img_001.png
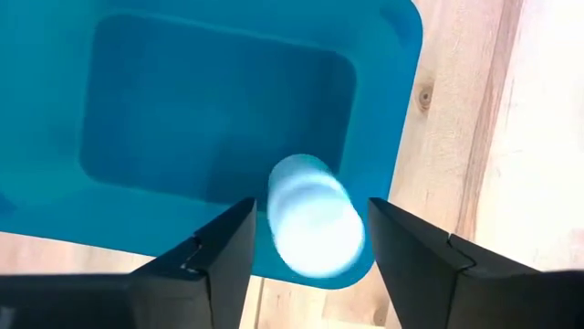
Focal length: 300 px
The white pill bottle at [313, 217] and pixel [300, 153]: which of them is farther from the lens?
pixel [300, 153]
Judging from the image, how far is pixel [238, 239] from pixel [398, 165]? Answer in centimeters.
around 14.4 cm
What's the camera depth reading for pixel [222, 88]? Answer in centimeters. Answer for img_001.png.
around 18.4 cm
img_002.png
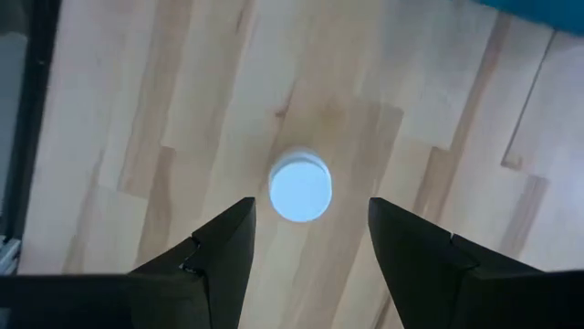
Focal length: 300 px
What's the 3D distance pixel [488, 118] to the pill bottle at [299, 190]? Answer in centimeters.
around 16.9 cm
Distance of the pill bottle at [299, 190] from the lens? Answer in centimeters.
around 17.0 cm
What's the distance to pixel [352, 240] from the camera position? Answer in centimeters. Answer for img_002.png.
around 25.0 cm
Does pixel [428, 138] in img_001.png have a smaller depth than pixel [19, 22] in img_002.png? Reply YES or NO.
YES
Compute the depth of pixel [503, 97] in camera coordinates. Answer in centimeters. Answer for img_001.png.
around 19.1 cm
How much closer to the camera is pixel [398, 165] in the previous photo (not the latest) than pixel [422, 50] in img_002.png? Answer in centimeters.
3.1 cm
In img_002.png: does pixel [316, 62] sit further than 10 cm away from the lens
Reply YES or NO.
YES
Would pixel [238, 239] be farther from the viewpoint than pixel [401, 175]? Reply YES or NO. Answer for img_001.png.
NO
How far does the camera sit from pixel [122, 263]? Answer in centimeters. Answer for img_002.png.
around 25.9 cm
